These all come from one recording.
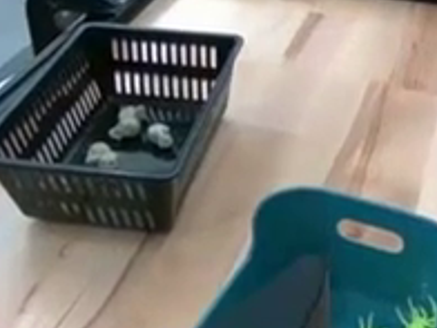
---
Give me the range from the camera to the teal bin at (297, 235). 13.9 inches.
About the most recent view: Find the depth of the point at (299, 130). 19.2 inches.
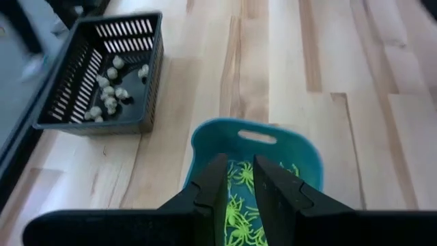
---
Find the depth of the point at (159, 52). 10.7 inches.
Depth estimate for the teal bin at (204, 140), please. 7.7 inches.
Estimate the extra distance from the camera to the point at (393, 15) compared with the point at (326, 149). 2.9 inches.
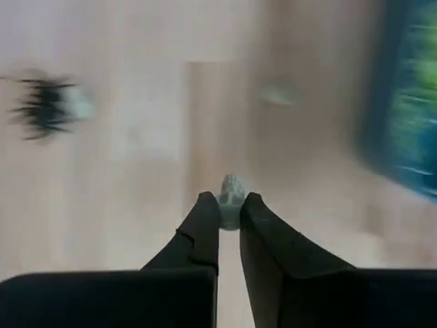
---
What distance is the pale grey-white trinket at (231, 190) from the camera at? 4.2 inches.
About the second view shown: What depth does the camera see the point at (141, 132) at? 9.7 inches.
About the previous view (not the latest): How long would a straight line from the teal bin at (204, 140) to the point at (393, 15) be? 12.3 inches.
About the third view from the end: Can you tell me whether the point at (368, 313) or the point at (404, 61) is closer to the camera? The point at (368, 313).
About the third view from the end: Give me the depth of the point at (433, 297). 12.7 inches.
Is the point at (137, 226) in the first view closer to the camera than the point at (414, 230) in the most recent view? No.
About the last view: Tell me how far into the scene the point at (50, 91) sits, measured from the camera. 7.0 inches.
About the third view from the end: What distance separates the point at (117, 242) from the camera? 16.3 inches.
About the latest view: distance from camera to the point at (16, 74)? 7.0 inches.
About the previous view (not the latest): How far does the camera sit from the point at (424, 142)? 8.5 inches.
